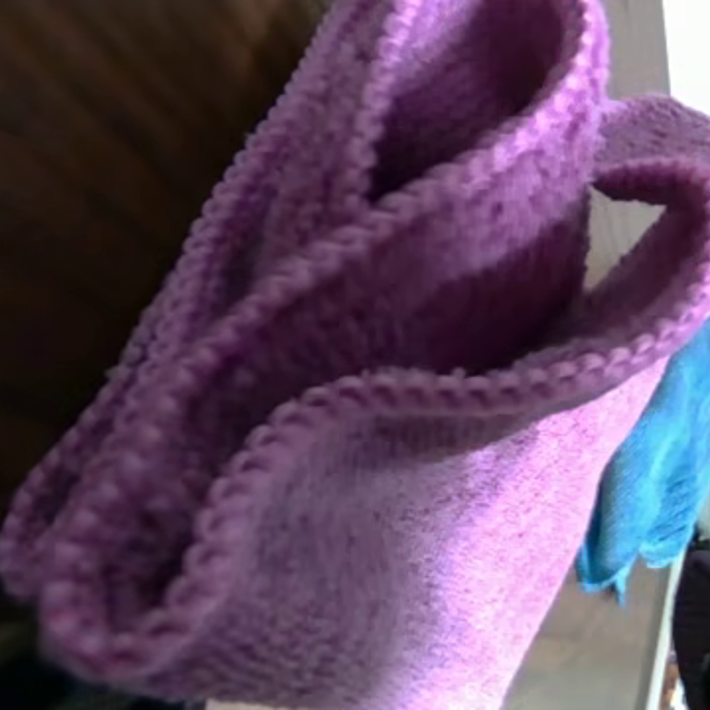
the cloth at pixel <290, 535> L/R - Left
